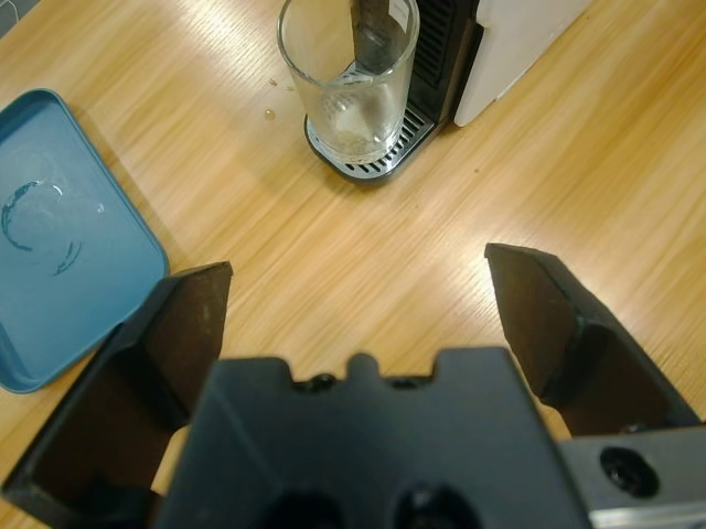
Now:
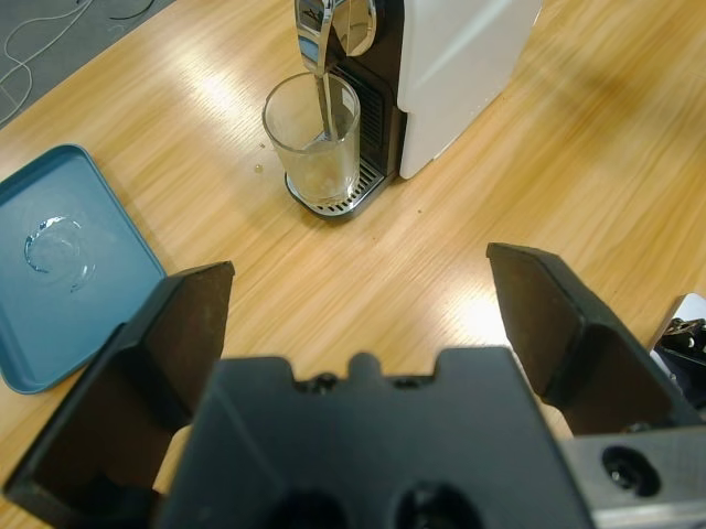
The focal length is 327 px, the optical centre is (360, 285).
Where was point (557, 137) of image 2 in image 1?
[656, 72]
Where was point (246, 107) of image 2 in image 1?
[252, 31]
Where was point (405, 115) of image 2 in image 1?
[481, 32]
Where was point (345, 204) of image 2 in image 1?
[383, 162]
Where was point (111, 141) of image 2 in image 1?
[90, 83]
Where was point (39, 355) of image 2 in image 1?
[30, 346]
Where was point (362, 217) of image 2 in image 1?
[402, 179]
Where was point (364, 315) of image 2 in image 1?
[405, 305]
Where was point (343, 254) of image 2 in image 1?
[379, 226]
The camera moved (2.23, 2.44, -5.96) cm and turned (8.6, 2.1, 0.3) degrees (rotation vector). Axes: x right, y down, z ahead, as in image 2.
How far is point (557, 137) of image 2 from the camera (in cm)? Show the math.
Same point in image 1: (656, 72)
Lens distortion: too large to triangulate
Estimated depth ≈ 35.8 cm
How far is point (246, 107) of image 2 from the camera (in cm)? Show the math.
Same point in image 1: (252, 31)
Lens distortion: small
Corrected for the turn = (252, 31) rotated by (-8.6, -2.1, -0.3) degrees = (248, 100)
Disparity in y = 100 − 107 = -7 px, too small to triangulate
Estimated depth ≈ 37.8 cm
